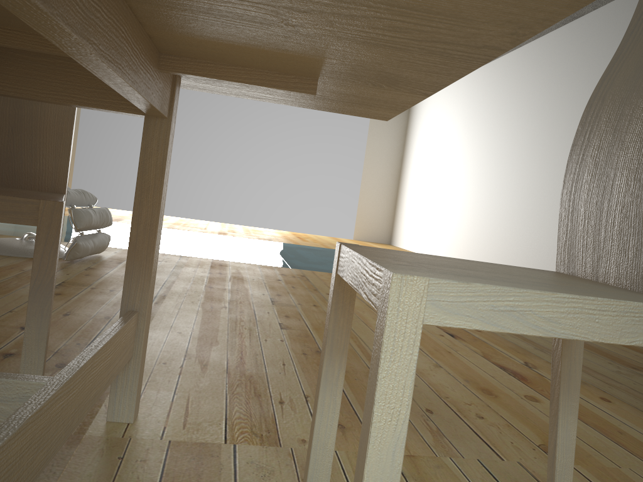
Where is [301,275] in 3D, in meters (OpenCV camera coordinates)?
(-0.14, 0.35, 3.87)

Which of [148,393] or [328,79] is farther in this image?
[148,393]

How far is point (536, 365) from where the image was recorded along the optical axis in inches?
84.4

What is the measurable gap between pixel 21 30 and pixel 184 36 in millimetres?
316

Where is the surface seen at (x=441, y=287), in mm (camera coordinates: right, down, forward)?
(126, 66, 582)

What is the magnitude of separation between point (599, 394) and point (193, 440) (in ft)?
4.62

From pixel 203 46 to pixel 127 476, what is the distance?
722 millimetres

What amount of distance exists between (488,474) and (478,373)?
2.61 feet

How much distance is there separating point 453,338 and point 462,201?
15.1 ft

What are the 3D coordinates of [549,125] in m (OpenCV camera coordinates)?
(2.11, -0.91, 5.16)

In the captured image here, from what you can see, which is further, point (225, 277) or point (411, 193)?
point (411, 193)

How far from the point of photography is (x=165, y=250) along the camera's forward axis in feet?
13.8

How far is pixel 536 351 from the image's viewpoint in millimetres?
2398

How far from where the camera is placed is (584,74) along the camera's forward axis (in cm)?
472

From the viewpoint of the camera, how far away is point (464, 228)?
6.68 m

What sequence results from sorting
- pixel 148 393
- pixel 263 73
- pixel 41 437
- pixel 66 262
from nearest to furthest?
pixel 41 437 → pixel 263 73 → pixel 148 393 → pixel 66 262

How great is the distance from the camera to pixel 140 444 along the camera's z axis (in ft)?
3.48

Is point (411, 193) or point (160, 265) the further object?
point (411, 193)

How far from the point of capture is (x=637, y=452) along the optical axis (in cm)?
137

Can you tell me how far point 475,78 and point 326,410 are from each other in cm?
665

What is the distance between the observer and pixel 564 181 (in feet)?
3.23

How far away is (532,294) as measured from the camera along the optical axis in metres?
0.60

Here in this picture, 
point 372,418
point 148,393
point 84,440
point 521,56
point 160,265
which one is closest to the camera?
point 372,418
